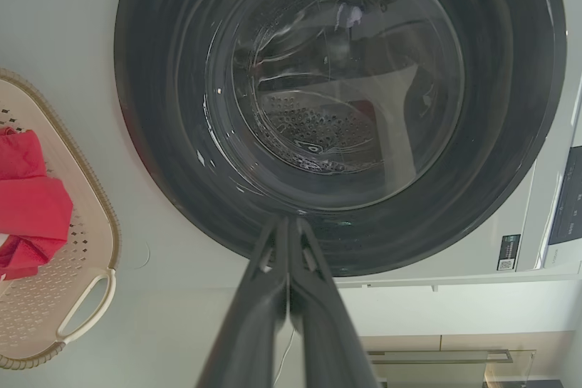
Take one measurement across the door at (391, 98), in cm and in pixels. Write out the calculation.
Actual size ≈ 44.1 cm
Opposite edges: (119, 98), (558, 98)
Size in pixels = 558 − 119 = 439 px
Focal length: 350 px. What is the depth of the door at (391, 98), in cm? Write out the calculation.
Depth = focal length × actual size / size in pixels = 350 × 44.1 / 439 = 35.2 cm
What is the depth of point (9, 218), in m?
0.34
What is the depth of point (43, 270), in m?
0.42
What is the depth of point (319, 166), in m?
0.47
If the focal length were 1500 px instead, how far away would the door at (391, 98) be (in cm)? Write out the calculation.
Depth = focal length × actual size / size in pixels = 1500 × 44.1 / 439 = 150.7 cm
